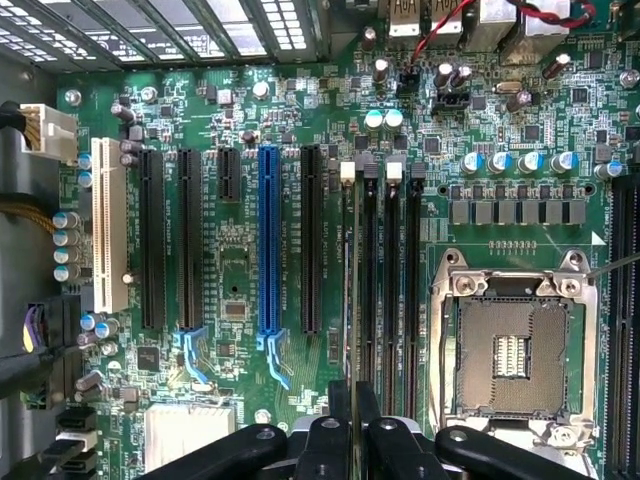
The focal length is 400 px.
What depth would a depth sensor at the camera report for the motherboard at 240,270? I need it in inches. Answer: 7.9
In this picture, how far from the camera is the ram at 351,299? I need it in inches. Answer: 7.6
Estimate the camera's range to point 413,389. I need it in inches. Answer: 7.6
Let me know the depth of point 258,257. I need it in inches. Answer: 7.9
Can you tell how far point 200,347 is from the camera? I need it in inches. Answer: 8.0
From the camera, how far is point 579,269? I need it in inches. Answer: 7.2
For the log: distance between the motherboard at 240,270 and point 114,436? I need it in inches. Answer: 4.5
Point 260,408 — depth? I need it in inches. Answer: 8.0
